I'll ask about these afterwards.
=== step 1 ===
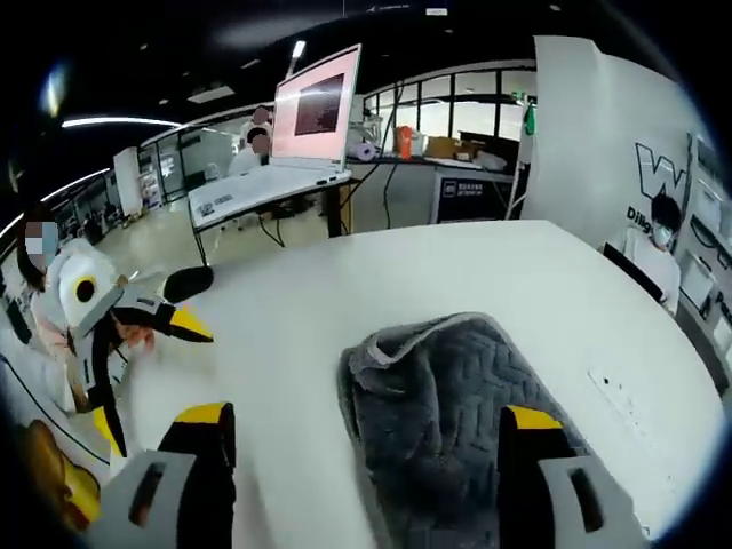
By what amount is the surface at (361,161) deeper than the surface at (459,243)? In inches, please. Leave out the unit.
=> 41.0
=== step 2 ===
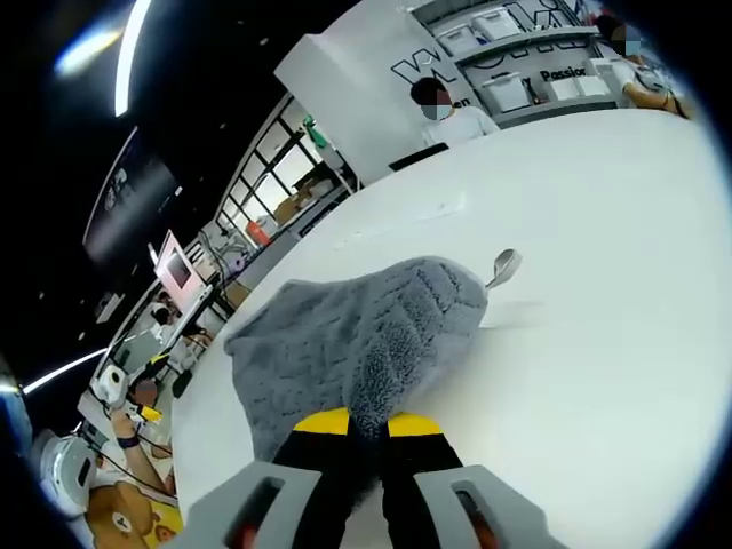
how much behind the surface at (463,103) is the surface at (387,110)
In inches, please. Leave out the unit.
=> 18.2
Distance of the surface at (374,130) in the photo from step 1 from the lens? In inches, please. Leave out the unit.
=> 130.5
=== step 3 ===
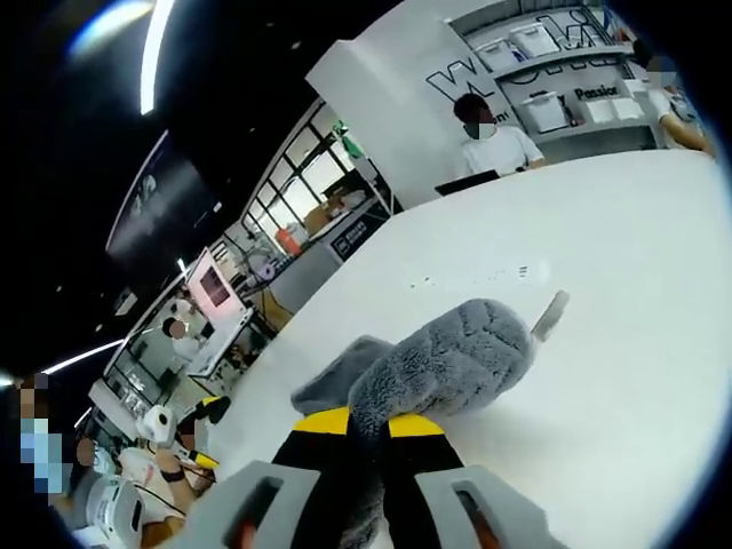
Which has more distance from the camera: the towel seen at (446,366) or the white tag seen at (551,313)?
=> white tag
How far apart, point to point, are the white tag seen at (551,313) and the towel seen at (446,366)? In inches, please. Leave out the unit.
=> 9.5
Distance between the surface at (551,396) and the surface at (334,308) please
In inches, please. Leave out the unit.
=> 22.2
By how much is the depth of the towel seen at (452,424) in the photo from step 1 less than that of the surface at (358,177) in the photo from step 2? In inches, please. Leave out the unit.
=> 95.4
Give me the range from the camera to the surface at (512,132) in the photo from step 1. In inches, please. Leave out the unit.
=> 86.5
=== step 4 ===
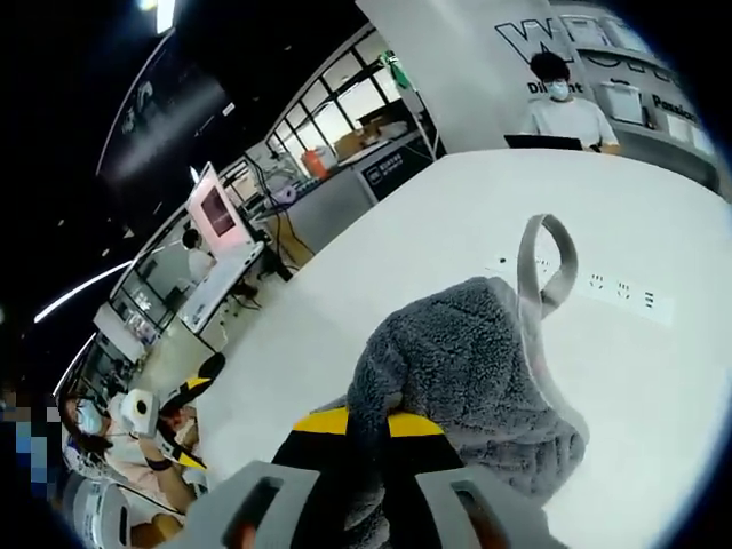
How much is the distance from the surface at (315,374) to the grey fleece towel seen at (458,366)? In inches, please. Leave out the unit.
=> 11.2
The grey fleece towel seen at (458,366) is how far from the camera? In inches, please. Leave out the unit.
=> 3.6
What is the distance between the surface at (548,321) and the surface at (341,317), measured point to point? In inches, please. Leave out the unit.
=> 12.2
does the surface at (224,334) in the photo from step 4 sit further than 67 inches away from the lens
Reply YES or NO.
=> YES
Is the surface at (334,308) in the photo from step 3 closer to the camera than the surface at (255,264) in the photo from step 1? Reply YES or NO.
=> NO
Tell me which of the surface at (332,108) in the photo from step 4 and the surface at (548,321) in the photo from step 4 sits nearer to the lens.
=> surface at (548,321) in the photo from step 4
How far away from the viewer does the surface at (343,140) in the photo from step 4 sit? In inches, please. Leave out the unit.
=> 91.4
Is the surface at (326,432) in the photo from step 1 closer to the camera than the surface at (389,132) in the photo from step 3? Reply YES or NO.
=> YES
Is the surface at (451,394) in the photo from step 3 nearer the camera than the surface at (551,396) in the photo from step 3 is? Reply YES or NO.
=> YES
